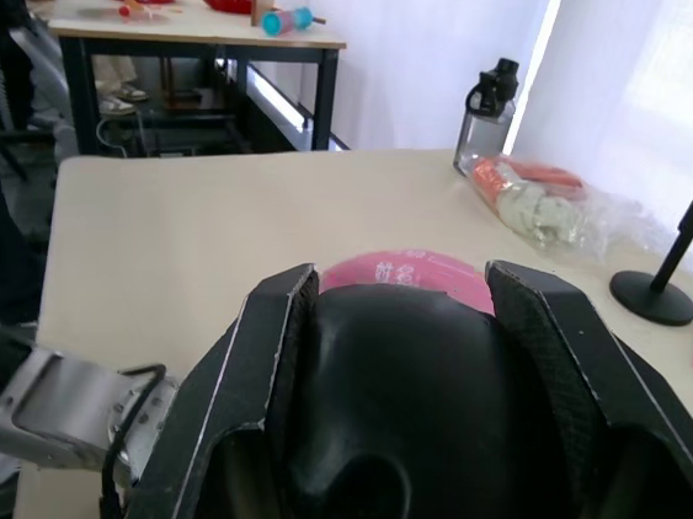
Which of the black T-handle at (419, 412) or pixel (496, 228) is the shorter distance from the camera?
the black T-handle at (419, 412)

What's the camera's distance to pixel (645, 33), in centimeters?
I'd say 74.1 cm.

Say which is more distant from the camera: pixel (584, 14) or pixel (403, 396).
The farther one is pixel (584, 14).

